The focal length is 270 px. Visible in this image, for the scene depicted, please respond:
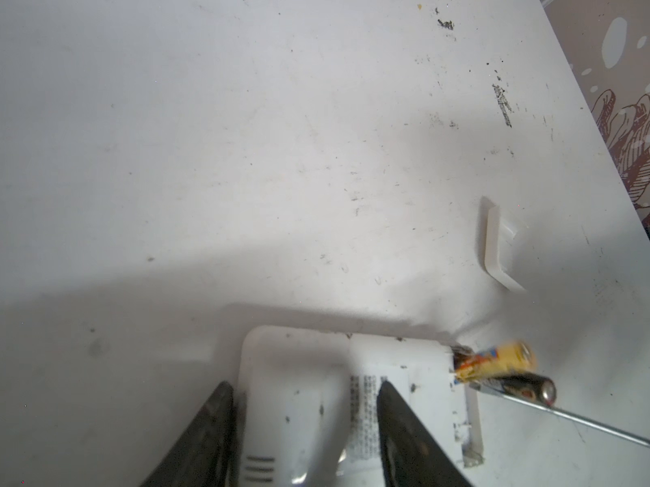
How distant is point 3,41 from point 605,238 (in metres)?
0.509

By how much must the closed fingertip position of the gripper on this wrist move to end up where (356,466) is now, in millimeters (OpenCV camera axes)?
(19, 24, 4)

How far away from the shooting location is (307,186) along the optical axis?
131 millimetres

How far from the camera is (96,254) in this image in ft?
0.272

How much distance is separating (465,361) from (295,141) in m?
0.127

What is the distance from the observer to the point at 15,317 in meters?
0.071

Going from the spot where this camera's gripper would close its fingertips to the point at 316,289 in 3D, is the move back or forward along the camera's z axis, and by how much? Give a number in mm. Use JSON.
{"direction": "forward", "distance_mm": 26}

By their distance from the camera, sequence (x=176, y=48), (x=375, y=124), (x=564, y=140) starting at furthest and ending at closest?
(x=564, y=140) > (x=375, y=124) > (x=176, y=48)

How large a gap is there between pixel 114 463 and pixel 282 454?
0.049 metres

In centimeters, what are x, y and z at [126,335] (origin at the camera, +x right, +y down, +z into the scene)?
(-6.4, 2.7, 8.4)

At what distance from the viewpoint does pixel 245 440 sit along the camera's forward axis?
0.084 meters

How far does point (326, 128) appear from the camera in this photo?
0.148 meters

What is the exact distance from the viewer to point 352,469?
9.8 cm

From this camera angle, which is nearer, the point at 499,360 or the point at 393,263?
the point at 499,360

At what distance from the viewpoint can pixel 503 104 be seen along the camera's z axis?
28.9 cm

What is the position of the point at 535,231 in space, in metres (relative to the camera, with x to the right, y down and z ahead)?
(0.181, -0.010, 0.252)

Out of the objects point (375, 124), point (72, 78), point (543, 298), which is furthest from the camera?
point (543, 298)

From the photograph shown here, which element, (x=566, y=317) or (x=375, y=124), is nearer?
(x=375, y=124)

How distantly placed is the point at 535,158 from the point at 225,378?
0.343 meters

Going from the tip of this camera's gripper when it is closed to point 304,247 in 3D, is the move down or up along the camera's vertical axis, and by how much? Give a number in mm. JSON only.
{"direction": "up", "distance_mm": 47}

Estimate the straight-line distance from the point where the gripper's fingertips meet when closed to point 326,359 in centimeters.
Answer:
1.4

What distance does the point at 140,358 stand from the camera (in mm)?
85

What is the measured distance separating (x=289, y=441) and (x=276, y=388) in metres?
0.015

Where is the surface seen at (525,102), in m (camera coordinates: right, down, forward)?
(0.224, -0.149, 0.324)

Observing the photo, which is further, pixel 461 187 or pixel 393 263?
pixel 461 187

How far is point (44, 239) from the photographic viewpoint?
77 mm

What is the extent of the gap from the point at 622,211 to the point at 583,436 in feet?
1.119
